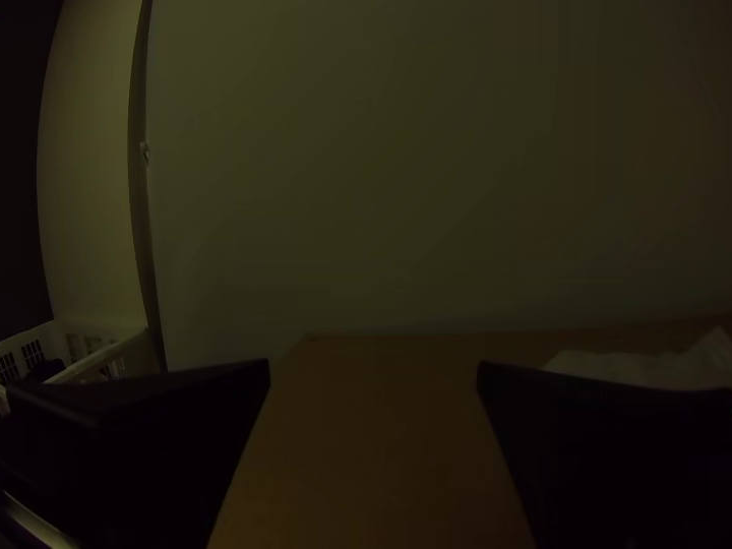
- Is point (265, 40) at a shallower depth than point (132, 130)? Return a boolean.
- True
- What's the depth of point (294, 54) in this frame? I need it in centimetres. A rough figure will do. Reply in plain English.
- Point (294, 54) lies at roughly 52 centimeters from the camera.
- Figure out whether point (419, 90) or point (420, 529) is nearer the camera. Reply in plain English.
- Between point (420, 529) and point (419, 90), the one closer to the camera is point (420, 529).
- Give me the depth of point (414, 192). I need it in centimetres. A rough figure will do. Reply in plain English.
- The image puts point (414, 192) at a depth of 55 centimeters.
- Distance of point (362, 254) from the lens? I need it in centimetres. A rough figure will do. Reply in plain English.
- In camera coordinates, point (362, 254) has a depth of 58 centimeters.
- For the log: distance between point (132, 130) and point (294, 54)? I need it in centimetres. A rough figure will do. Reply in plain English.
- Point (132, 130) and point (294, 54) are 40 centimeters apart.
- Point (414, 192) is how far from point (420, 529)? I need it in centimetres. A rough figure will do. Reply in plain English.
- Measured point to point, point (420, 529) and point (414, 192) are 47 centimeters apart.
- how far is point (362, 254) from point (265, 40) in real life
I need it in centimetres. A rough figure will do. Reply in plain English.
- A straight line from point (265, 40) to point (362, 254) would be 44 centimeters long.
